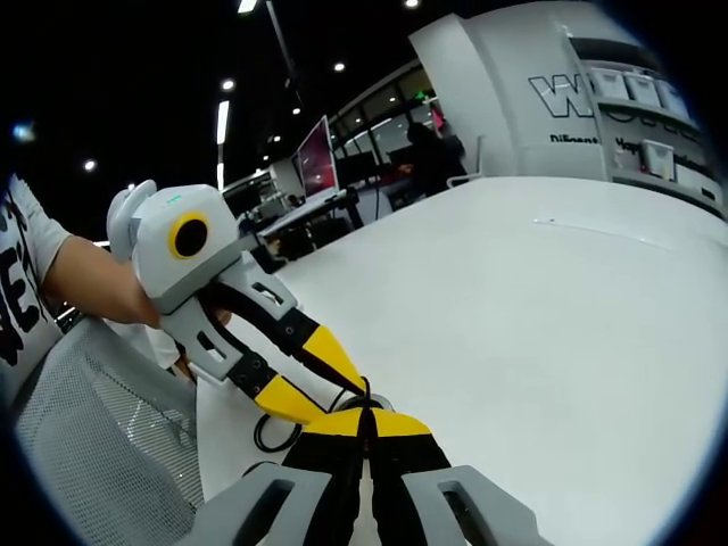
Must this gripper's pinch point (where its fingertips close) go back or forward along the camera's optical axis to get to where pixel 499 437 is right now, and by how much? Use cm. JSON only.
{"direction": "back", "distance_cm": 2.1}

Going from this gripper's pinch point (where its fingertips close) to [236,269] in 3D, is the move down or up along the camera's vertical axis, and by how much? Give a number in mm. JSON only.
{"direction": "up", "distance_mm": 75}

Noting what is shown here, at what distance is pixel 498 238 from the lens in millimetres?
330

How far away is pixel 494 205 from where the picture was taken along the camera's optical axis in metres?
0.49

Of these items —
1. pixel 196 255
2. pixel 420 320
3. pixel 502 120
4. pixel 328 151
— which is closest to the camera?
pixel 196 255

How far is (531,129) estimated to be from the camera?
1307mm

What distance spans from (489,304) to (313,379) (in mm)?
179

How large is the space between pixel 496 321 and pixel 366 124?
4.14 m

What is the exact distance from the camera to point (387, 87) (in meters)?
2.67

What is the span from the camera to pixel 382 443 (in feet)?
0.23

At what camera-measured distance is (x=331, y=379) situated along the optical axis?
13.6 cm

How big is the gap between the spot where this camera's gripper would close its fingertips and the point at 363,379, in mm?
16

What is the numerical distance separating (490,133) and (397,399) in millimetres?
2294

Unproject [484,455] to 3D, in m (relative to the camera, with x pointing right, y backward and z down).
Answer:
(0.065, -0.099, 0.093)

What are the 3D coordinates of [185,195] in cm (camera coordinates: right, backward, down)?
(-9.7, -9.4, -5.0)

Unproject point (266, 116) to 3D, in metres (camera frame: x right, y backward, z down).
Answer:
(-1.523, -2.716, -2.601)

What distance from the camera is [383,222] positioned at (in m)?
0.64

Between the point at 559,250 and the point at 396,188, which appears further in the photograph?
the point at 396,188

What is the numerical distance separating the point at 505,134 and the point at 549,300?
2.12 metres

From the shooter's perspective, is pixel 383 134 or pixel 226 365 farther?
pixel 383 134

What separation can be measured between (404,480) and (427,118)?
355.9 cm

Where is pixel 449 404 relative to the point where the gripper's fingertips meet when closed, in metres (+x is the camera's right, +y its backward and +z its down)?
(0.050, -0.014, 0.014)

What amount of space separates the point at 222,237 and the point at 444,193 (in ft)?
2.64

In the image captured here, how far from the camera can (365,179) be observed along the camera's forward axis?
93.41 inches

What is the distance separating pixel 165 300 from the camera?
9.9 centimetres

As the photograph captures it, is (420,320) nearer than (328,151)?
Yes

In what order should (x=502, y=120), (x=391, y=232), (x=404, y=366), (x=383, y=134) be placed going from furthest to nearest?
(x=383, y=134) → (x=502, y=120) → (x=391, y=232) → (x=404, y=366)
